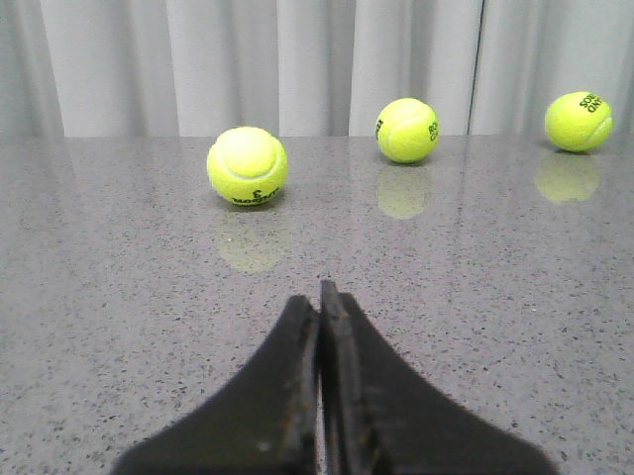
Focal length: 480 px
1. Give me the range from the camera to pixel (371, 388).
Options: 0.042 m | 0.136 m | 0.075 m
0.075 m
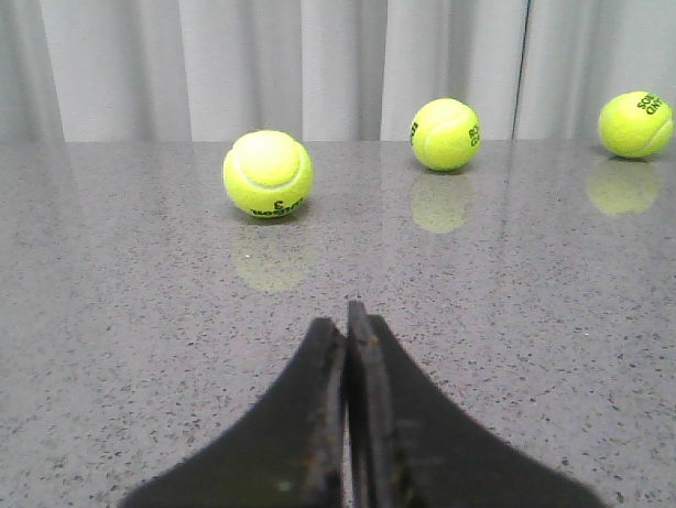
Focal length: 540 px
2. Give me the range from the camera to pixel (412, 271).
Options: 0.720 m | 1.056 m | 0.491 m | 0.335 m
0.335 m
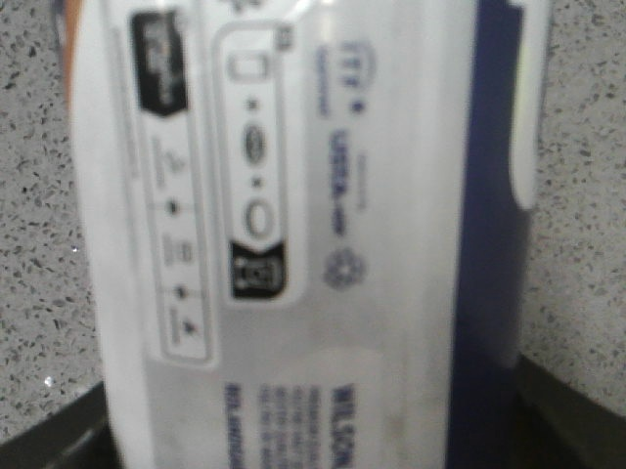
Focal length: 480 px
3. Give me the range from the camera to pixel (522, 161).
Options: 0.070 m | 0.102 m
0.070 m
